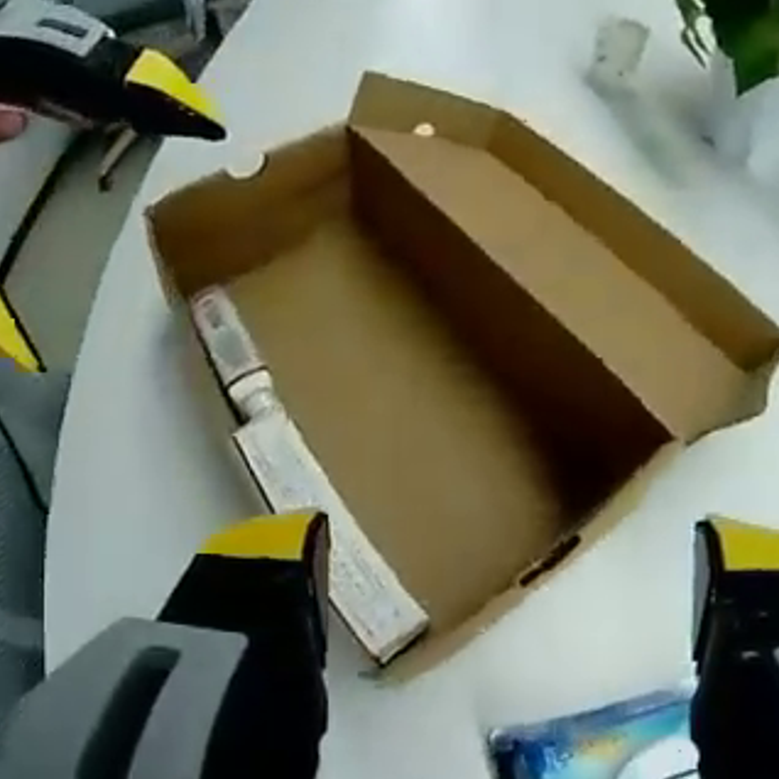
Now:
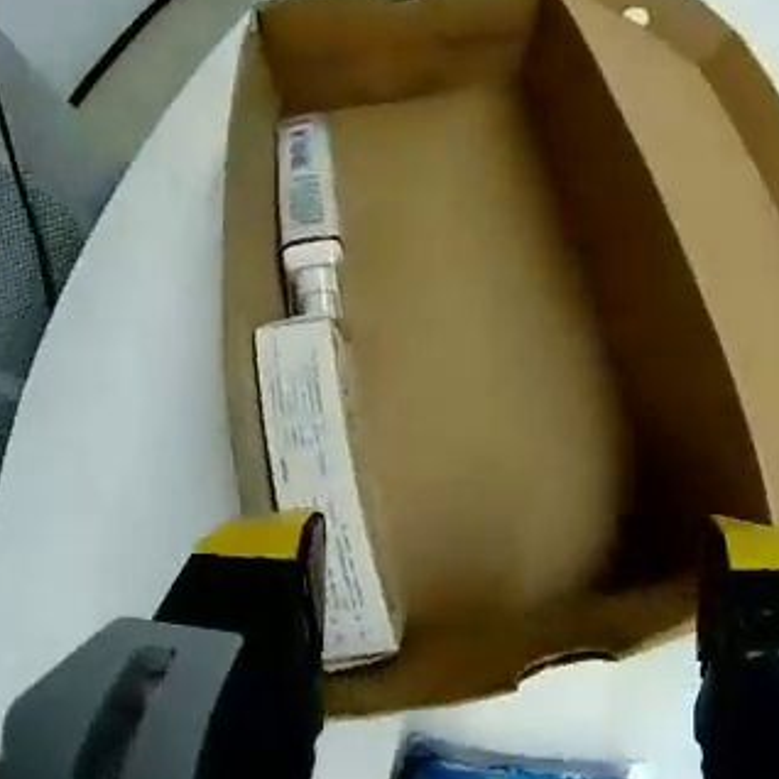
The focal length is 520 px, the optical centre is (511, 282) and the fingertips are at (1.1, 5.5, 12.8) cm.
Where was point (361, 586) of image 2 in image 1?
[381, 580]
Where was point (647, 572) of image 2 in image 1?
[588, 503]
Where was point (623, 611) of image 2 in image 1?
[582, 525]
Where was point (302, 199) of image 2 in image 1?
[228, 348]
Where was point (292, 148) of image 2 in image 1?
[207, 314]
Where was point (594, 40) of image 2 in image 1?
[398, 160]
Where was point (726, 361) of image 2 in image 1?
[593, 353]
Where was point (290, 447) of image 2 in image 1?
[286, 497]
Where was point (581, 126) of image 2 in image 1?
[411, 224]
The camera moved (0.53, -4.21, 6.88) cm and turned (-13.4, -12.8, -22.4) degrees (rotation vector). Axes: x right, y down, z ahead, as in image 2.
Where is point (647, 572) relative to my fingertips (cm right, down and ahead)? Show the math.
Same point in image 1: (588, 503)
Lens distortion: too large to triangulate
Depth by eye ≈ 18.6 cm
Right of the camera ≈ 5.7 cm
Down from the camera ≈ 12.0 cm
From the fingertips = (right, down, depth) - fingertips = (5.7, 12.0, 18.6) - (1.1, 5.5, 12.8) = (4.6, 6.5, 5.8) cm
Between the fingers? no
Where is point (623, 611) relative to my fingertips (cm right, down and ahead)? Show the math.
Same point in image 1: (582, 525)
Lens distortion: too large to triangulate
Depth by eye ≈ 14.5 cm
Right of the camera ≈ 3.7 cm
Down from the camera ≈ 10.9 cm
From the fingertips = (right, down, depth) - fingertips = (3.7, 10.9, 14.5) - (1.1, 5.5, 12.8) = (2.6, 5.4, 1.7) cm
Between the fingers? no
